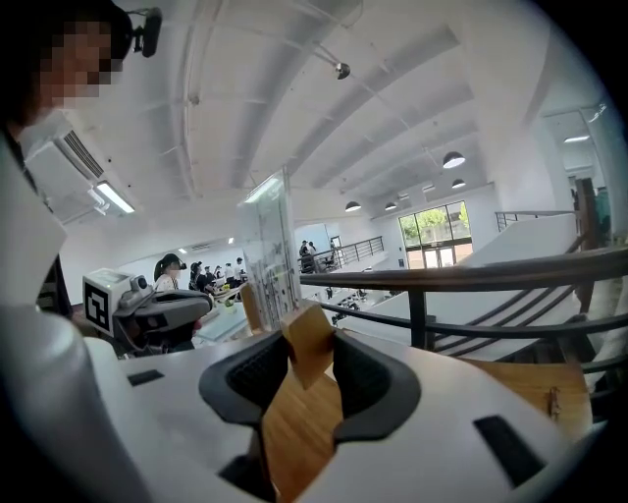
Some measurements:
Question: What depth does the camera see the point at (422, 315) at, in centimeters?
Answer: Maybe 46.4 centimeters.

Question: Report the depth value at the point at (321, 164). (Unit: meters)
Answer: It's 4.149 meters away.

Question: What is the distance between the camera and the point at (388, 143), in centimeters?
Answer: It's roughly 317.8 centimeters from the lens.

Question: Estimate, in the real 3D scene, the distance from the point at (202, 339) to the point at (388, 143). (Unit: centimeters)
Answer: 515.7 centimeters or so.

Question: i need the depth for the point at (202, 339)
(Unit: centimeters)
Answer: About 93.7 centimeters from the camera.

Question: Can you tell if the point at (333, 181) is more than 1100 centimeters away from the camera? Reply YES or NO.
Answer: NO

